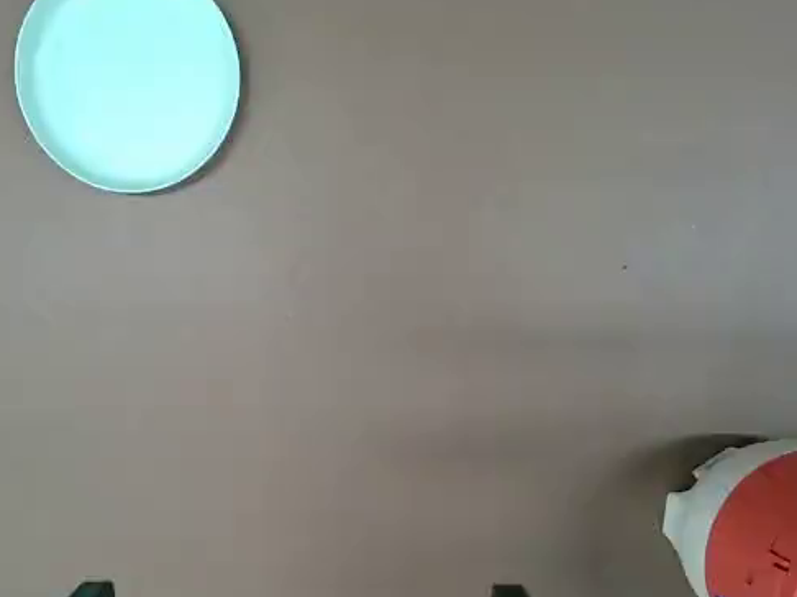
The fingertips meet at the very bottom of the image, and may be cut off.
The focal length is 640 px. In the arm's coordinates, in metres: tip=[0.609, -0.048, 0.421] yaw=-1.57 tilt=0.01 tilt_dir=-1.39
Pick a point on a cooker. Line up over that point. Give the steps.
Cooker: pixel (783, 561)
Going straight down, the gripper lands at: (332, 385)
Gap right in the picture ~ 0.309 m
Gap up in the picture ~ -0.102 m
Picture right, in the arm's axes = (cos(yaw), sin(yaw)) = (cos(-1.57), sin(-1.57)) = (0.001, -1.000)
Picture up, in the arm's axes = (-sin(yaw), cos(yaw)) = (1.000, 0.001)
Move = gap right * picture right + gap up * picture up = 0.309 * (0.001, -1.000) + (-0.102) * (1.000, 0.001) = (-0.102, -0.309) m
Target = tip + move = (0.609, -0.048) + (-0.102, -0.309) = (0.507, -0.357) m
Distance to move = sqrt((-0.102)**2 + (-0.309)**2) = 0.325 m
Already lined up (within 0.02 m)? 0.325 >= 0.02, so no
